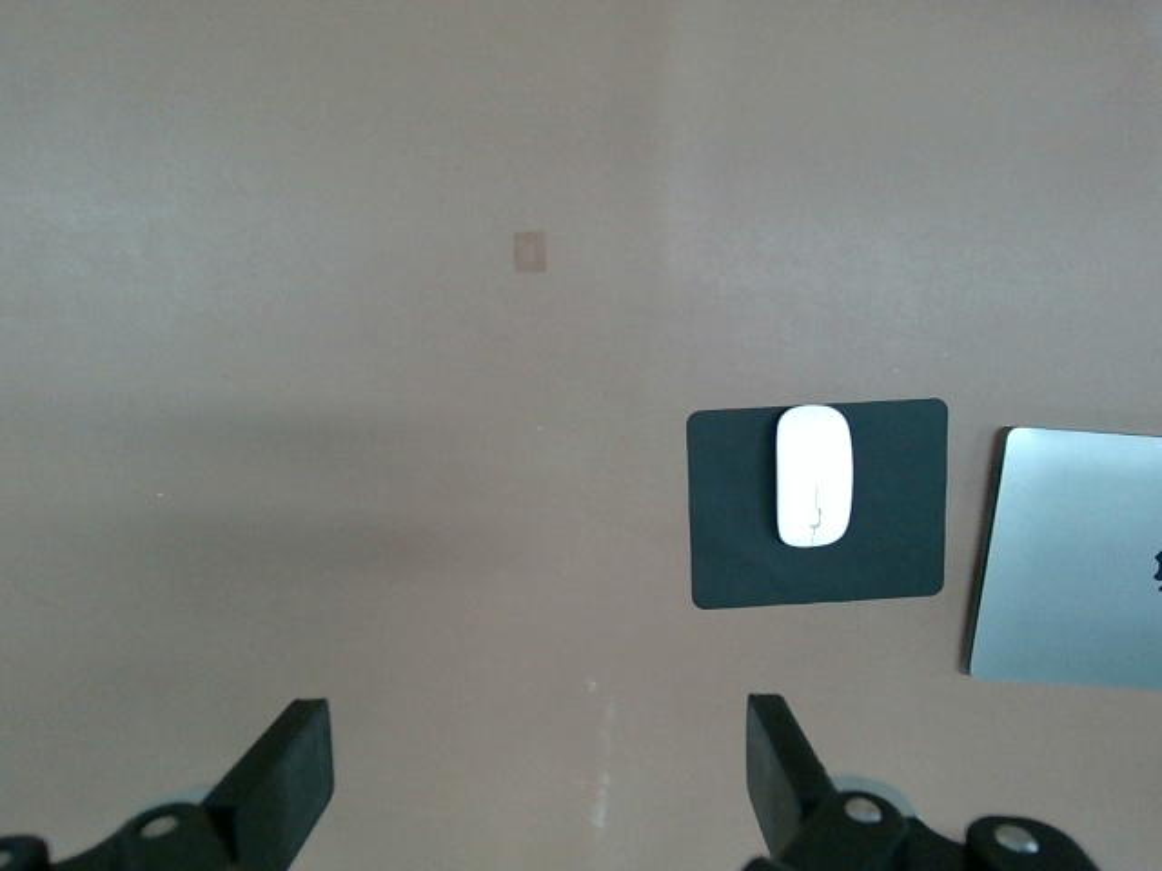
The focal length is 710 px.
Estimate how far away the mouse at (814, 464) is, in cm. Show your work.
Actual size ≈ 11.2 cm
Endpoints: (814, 405), (814, 547)
Size in the image = 547 - 405 = 142 px
Distance from the camera = focal length × actual size / size in the image = 710 × 11.2 / 142 = 56.0 cm
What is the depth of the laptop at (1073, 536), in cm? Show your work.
Actual size ≈ 21.4 cm
Endpoints: (1065, 683), (1079, 432)
Size in the image = √((1079 - 1065)² + (683 - 432)²) = 251 px
Distance from the camera = focal length × actual size / size in the image = 710 × 21.4 / 251 = 60.5 cm
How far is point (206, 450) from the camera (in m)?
0.55
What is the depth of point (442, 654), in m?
0.58
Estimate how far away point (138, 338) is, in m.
0.53
